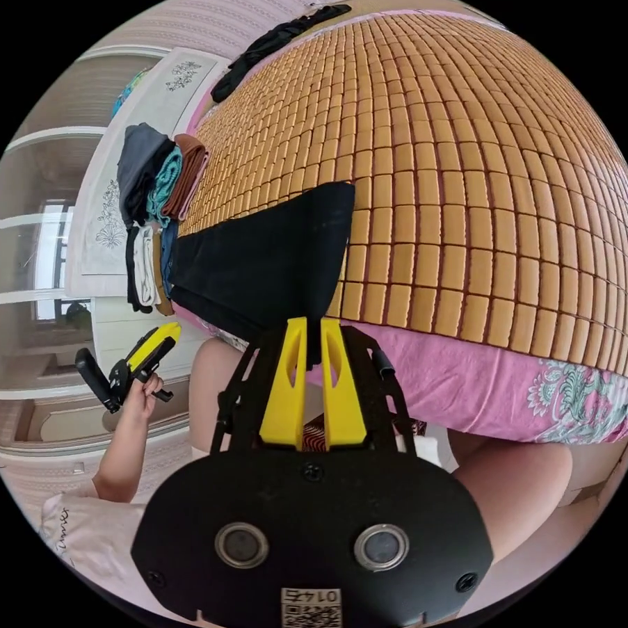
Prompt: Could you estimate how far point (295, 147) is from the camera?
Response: Around 222 millimetres.

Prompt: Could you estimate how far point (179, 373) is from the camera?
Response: Around 1088 millimetres.

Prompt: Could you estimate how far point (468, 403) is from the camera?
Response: Around 125 millimetres.

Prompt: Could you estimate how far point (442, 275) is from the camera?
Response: Around 135 millimetres.

